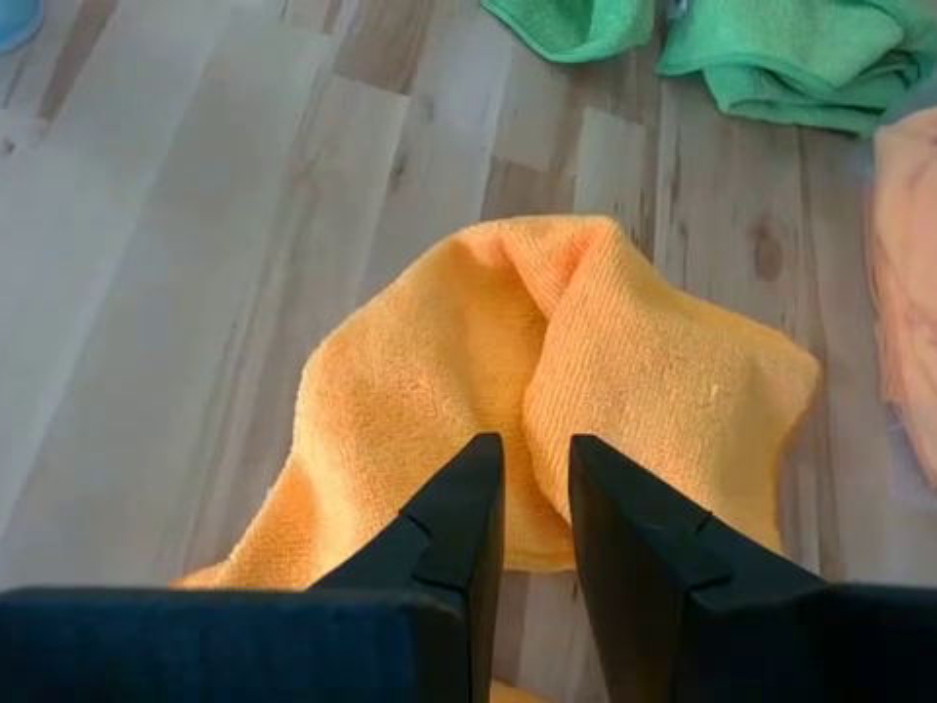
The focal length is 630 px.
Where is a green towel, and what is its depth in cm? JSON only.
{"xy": [807, 61], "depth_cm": 32.2}
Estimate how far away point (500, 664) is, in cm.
22.9
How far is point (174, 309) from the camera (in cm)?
24.0
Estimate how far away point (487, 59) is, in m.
0.324
